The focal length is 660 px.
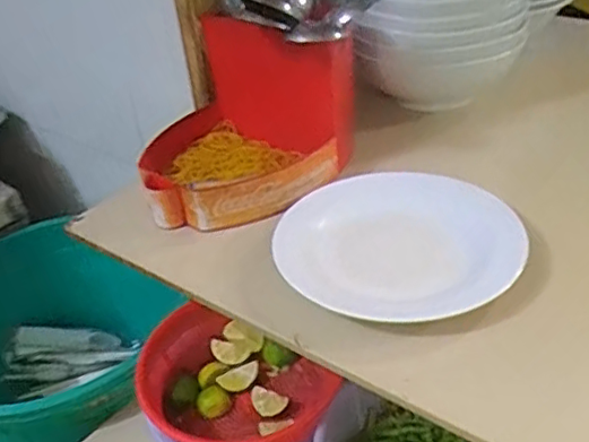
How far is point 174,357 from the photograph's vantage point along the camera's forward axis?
2.213ft

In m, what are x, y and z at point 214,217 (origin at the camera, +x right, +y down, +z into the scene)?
(-0.071, -0.003, 0.583)

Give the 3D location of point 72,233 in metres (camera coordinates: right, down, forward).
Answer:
(-0.212, 0.012, 0.632)

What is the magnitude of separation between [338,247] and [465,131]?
252mm

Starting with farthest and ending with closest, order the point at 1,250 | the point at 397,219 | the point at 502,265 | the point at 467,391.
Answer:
the point at 1,250
the point at 397,219
the point at 502,265
the point at 467,391

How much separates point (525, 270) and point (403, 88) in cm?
29.0

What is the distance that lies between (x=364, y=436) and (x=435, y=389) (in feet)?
0.641

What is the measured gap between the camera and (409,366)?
1.441ft

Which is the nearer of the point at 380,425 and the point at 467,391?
the point at 467,391

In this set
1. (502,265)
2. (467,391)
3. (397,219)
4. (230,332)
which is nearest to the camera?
(467,391)

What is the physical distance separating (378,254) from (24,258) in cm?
61.2

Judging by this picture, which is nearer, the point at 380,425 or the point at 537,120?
the point at 380,425

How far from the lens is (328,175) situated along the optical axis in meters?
0.626

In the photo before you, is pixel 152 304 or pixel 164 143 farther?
pixel 152 304

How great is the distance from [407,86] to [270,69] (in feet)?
0.493

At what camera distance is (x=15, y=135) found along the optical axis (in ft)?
3.181

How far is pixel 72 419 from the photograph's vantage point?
101.5 centimetres

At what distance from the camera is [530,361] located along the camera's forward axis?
431 mm

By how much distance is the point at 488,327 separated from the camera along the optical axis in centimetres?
44.7

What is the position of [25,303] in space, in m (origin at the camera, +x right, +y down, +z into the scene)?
(-0.390, 0.120, 0.960)

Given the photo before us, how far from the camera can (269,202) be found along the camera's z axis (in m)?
0.595

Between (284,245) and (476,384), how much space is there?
0.194m

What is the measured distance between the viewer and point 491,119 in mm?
725
